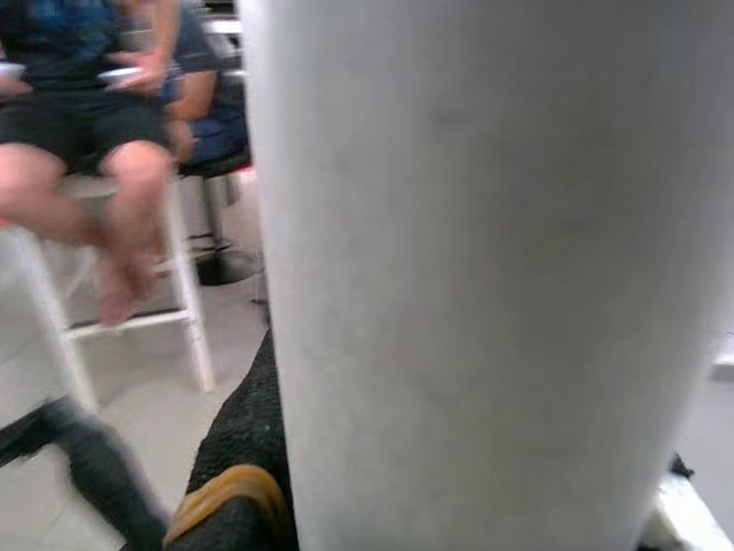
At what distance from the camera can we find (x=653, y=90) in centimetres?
5.0

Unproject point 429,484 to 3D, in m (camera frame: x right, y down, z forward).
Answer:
(0.008, 0.029, 0.061)

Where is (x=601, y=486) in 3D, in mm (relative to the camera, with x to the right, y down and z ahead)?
(32, 30, 64)

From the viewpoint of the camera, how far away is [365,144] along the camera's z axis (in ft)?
0.176

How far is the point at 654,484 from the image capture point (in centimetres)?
6.9

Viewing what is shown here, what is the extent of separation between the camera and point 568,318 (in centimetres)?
5.4

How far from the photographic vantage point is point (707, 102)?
5.0 cm

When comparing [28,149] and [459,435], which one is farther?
[28,149]

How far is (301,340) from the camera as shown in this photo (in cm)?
6.2

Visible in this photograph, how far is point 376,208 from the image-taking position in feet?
0.174

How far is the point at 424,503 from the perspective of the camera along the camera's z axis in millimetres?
62

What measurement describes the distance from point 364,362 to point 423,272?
14 millimetres

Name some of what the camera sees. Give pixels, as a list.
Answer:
- person (104,127)
- white stool (134,323)

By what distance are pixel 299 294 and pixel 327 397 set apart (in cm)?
1.4

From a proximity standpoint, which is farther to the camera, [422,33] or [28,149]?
[28,149]

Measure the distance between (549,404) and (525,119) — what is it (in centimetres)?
3.4

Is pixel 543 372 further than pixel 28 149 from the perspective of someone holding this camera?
No

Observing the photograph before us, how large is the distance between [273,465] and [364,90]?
0.056 meters
